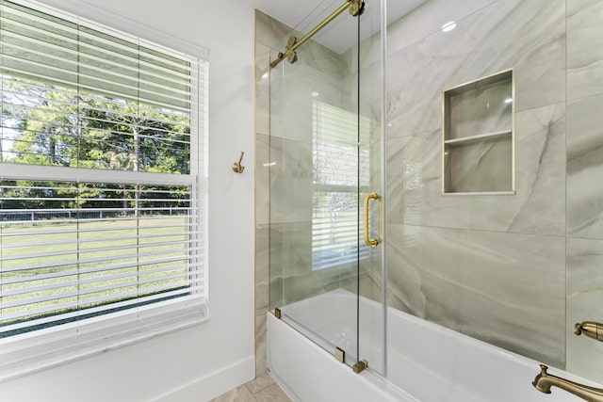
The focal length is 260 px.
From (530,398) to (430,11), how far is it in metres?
2.31

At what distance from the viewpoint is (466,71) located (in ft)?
5.19

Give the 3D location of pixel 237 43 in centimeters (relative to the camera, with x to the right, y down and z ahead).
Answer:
(-43, -107, 175)

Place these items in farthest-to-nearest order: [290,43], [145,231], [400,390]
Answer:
[290,43] > [145,231] > [400,390]

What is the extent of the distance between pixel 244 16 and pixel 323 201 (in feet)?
4.63

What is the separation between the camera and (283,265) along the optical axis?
1863 mm

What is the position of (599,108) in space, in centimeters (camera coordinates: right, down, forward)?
(134, -42, 116)

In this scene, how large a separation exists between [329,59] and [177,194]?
1192 mm

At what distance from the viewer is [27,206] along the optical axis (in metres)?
1.16

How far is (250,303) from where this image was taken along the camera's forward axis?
1.81m

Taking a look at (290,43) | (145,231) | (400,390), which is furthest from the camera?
(290,43)

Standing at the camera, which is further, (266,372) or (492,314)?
(266,372)

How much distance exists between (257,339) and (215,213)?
96 cm

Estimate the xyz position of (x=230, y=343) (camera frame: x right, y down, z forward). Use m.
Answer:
(-0.47, 0.95, 1.72)

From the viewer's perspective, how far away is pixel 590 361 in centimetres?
119

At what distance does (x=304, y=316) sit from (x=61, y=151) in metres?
1.57

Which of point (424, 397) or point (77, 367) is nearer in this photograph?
point (77, 367)

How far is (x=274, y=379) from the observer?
1.78 meters

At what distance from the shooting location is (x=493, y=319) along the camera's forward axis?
149 cm

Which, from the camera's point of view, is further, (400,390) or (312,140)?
(312,140)

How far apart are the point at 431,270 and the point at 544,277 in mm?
575

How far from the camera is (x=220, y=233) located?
1.68m

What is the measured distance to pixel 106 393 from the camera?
1298mm
